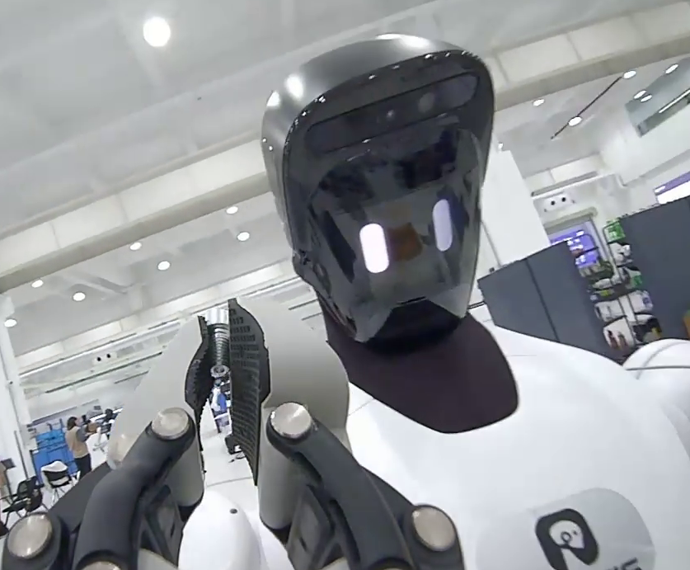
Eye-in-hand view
Query: Let me check the distance from the surface at (546, 311) to the surface at (138, 502).
Result: 426 cm
Query: Let me check the distance from the surface at (193, 231) to the surface at (501, 192).
Result: 431 cm
Query: Let me check the distance from the surface at (35, 159) to the surface at (315, 162).
Result: 504 cm
Query: More than 10 cm between the camera and the surface at (315, 162)? Yes or no?
Result: yes
Query: Camera-to-surface at (13, 155) range?
Result: 369 cm
Query: Estimate how far from the lens the surface at (138, 502) is.
Result: 6 cm
Query: Let me know the depth of the surface at (546, 311).
Result: 393 cm
Query: Which one is closer to the lens, the surface at (35, 159) or the surface at (501, 192), in this image?
Result: the surface at (35, 159)
